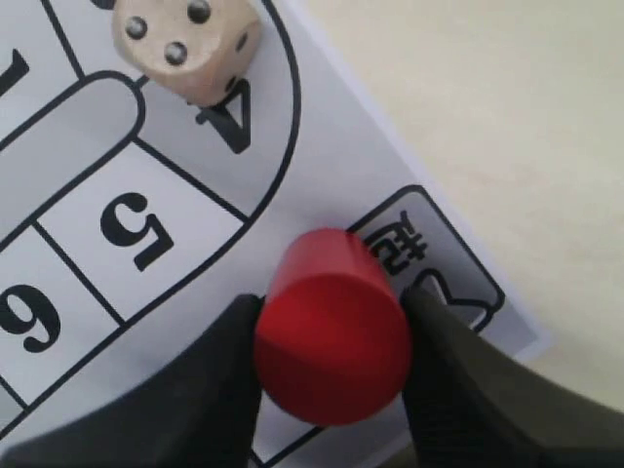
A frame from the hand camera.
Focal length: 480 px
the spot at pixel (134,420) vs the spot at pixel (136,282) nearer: The spot at pixel (134,420)
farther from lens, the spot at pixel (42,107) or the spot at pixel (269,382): The spot at pixel (42,107)
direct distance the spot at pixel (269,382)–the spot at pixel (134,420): 0.040 meters
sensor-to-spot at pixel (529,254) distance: 0.152 meters
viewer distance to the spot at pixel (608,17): 0.142 meters
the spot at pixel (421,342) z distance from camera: 0.096 meters
